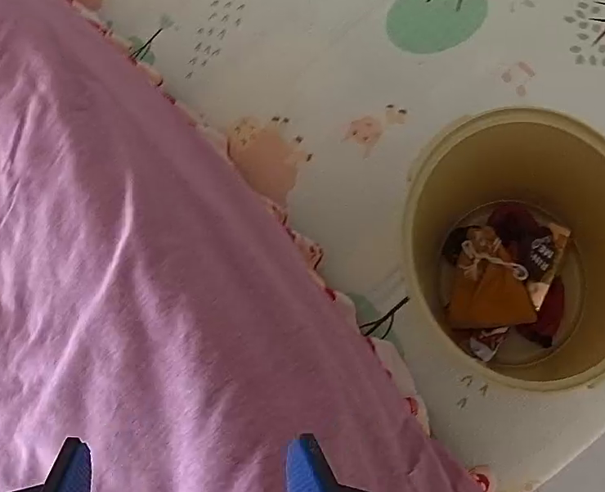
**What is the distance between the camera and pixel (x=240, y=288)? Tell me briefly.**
I'd estimate 31.5 cm.

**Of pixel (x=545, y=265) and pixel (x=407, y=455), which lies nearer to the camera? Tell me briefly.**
That would be pixel (x=407, y=455).

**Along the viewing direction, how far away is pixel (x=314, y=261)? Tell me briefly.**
I'd estimate 68.7 cm.

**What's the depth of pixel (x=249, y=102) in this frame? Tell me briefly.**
89.5 cm.

